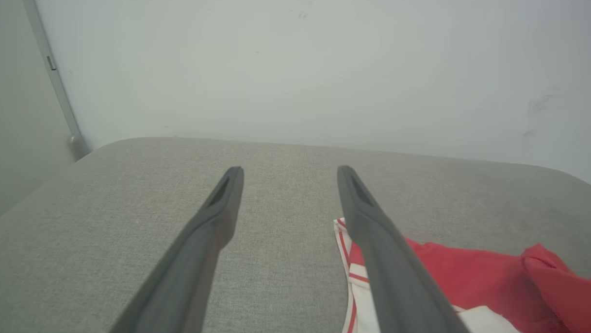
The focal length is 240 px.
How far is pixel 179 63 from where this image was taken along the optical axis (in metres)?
0.620

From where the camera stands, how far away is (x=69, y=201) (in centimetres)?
31.9

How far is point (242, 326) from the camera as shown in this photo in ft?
0.683

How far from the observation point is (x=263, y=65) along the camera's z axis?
0.617m

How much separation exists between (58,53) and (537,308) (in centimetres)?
104.8

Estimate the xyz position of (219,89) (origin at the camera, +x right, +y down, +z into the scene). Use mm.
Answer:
(-212, -215, 653)

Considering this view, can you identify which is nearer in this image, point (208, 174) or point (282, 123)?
point (208, 174)

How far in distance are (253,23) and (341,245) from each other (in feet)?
1.799

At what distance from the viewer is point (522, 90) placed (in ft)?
2.093

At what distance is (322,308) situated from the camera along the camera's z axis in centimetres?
22.5

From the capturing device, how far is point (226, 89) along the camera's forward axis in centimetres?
65.4

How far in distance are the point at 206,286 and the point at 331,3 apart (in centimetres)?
64.2

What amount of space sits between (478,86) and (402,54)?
248 mm

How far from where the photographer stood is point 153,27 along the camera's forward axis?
57.4cm

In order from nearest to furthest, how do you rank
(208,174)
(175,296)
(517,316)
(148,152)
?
(175,296) → (517,316) → (208,174) → (148,152)

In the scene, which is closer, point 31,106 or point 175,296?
point 175,296

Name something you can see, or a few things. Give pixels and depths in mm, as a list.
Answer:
- garment [475,281]: 234 mm

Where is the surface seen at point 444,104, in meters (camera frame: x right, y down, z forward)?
(0.429, -0.179, 0.665)
